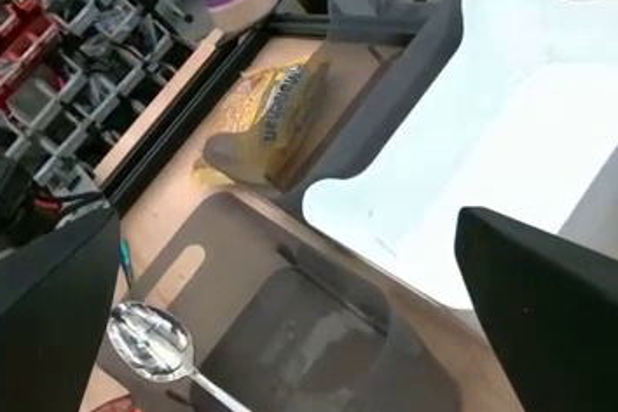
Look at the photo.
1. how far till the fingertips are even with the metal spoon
0.193 m
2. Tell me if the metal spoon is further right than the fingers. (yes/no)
no
